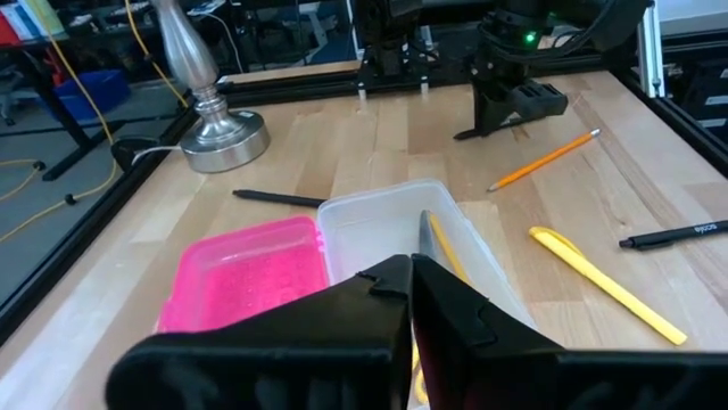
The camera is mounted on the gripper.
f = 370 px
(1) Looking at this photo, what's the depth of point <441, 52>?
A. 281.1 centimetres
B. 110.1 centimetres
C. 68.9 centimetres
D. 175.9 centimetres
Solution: C.
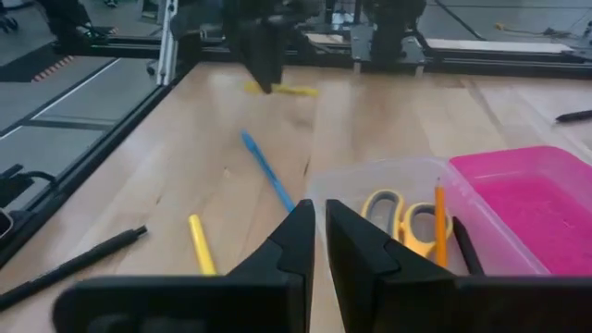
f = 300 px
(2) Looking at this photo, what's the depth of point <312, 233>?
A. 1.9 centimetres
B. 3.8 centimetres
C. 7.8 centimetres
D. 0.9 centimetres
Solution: C.
